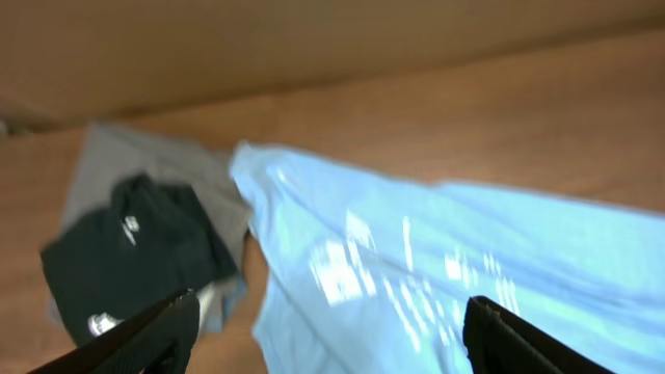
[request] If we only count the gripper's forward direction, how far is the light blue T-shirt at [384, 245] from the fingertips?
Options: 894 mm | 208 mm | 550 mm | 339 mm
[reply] 339 mm
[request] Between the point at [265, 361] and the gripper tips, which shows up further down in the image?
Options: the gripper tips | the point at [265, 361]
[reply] the point at [265, 361]
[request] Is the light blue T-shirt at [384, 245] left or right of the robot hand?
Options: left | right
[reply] right
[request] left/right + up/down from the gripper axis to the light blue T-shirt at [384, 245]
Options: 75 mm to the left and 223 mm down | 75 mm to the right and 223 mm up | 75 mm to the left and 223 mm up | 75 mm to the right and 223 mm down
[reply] 75 mm to the right and 223 mm down
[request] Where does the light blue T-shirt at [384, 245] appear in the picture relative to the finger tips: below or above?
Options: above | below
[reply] above
